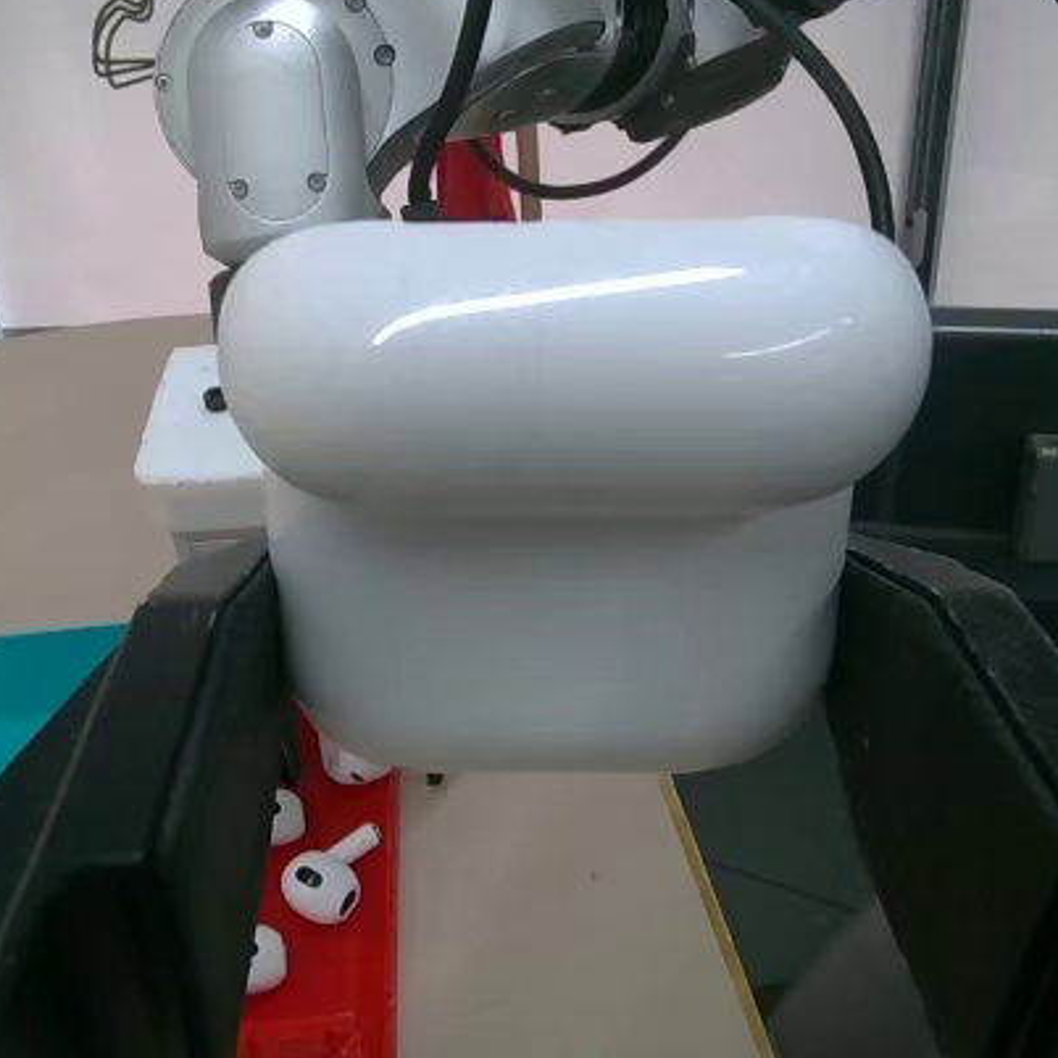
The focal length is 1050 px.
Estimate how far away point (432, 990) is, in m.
0.224
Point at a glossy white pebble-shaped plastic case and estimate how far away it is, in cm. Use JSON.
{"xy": [567, 451], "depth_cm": 7.3}
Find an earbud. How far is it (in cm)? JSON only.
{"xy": [322, 885], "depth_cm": 23.7}
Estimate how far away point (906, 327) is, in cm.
7.3
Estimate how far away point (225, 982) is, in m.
0.071
